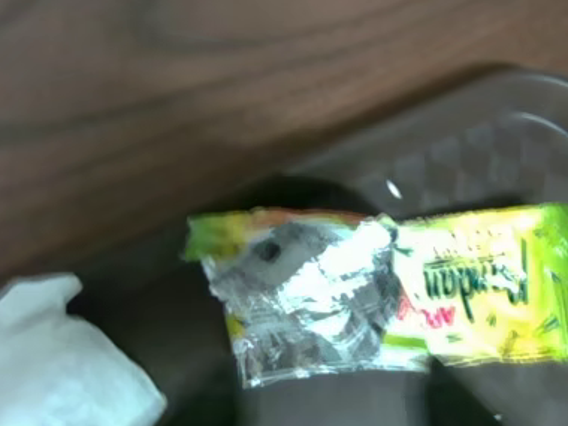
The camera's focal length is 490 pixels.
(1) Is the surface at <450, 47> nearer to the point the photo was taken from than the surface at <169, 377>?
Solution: no
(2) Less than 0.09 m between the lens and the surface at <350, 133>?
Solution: no
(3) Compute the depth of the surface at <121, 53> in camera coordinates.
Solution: Close to 0.198 m.
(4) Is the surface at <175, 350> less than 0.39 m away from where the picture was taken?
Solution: yes
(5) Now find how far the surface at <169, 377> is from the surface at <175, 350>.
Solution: 0.009 m
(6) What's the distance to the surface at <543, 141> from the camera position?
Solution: Depth: 0.194 m.
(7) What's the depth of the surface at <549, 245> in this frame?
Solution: 0.171 m, roughly.
